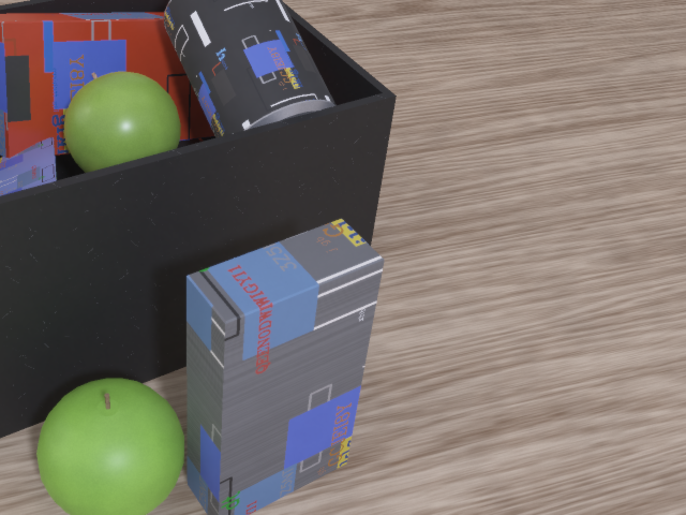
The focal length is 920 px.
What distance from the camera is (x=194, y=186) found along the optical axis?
506 millimetres

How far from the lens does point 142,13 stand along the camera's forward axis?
2.055 ft

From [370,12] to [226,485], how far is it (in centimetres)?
66.0

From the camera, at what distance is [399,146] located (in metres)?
0.819

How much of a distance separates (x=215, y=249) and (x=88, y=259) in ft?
0.269

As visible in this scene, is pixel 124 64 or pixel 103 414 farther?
pixel 124 64

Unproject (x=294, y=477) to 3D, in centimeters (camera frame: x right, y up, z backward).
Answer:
(-2.8, -12.6, -52.6)

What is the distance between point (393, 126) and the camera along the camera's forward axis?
33.20 inches

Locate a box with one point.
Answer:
[277, 366]

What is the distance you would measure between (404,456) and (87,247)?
9.04 inches

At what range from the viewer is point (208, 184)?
511mm

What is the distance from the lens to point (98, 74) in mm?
581

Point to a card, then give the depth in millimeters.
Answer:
(13, 173), 529 millimeters

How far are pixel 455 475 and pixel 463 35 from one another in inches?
22.53

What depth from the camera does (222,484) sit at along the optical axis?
19.02 inches

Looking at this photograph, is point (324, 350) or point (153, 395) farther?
point (153, 395)

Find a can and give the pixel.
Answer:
[244,62]

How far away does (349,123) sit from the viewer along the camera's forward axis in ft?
1.794

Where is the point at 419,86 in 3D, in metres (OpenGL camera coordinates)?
(0.075, 0.167, -0.902)

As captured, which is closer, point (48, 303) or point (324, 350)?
point (324, 350)
